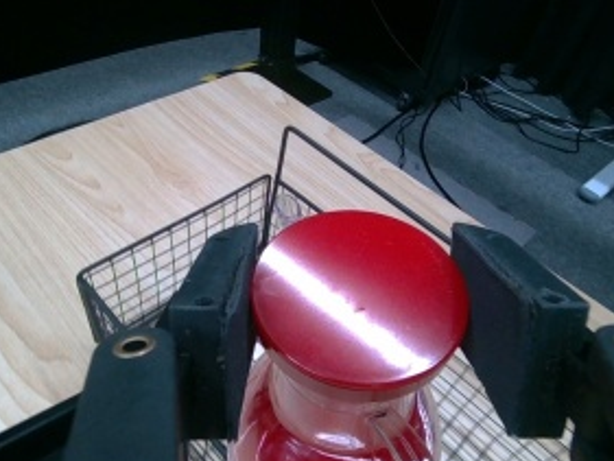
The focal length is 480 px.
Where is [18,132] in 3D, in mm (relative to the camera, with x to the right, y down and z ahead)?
(-789, -269, 1293)

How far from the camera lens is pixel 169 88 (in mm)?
1532

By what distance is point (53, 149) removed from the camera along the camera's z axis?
0.436 meters

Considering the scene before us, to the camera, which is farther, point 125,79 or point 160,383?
point 125,79

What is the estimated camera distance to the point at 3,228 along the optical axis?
36.9 cm

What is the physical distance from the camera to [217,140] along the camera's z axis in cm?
47.9

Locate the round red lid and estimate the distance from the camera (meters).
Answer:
(359, 298), 0.080 meters

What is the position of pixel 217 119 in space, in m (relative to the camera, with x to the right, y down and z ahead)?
(-0.095, -0.118, 0.504)

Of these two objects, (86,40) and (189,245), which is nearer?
(189,245)

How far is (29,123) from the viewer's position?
4.335 ft

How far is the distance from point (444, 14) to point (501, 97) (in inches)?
22.95

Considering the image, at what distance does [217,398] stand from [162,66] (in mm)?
1715

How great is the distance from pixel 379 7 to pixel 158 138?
139.0cm

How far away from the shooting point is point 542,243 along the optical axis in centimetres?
135.6

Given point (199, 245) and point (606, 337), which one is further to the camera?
point (199, 245)

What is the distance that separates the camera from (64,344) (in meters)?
0.311

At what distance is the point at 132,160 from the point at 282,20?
1169mm

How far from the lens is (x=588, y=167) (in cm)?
166.2
